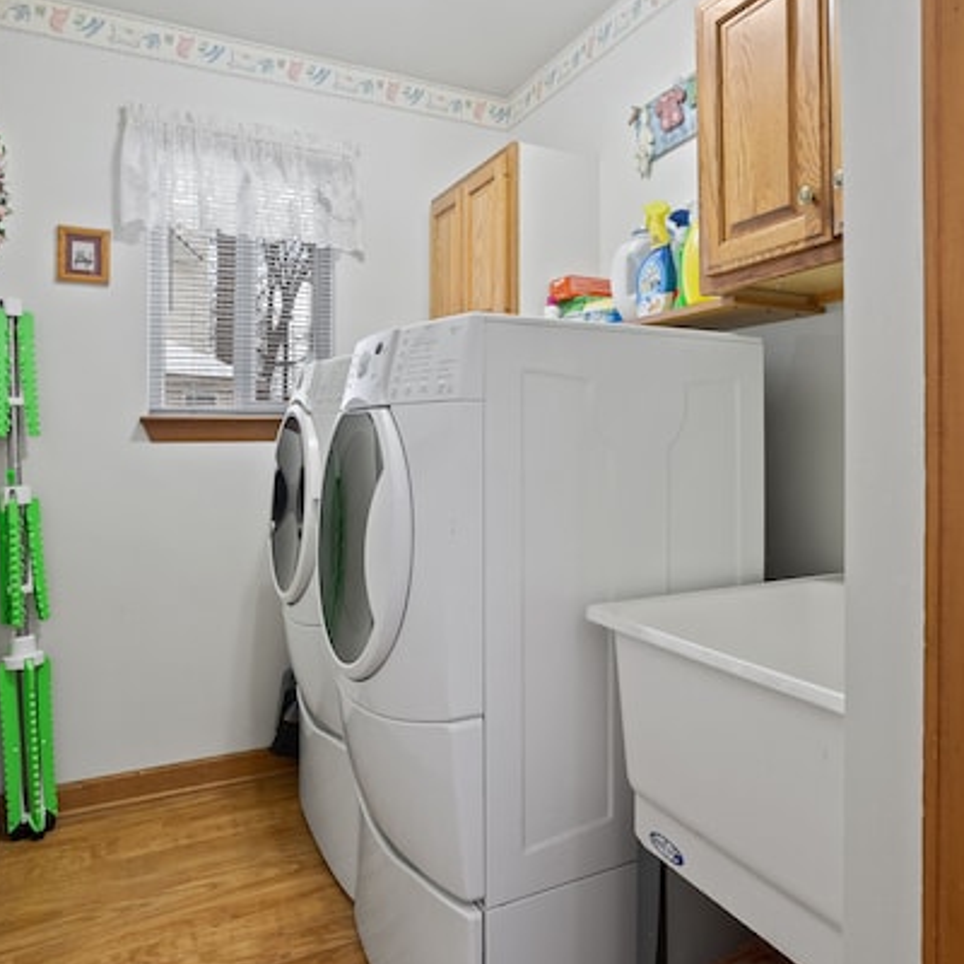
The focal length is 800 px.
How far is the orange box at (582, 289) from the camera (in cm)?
233.6
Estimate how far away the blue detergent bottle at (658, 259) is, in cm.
202.1
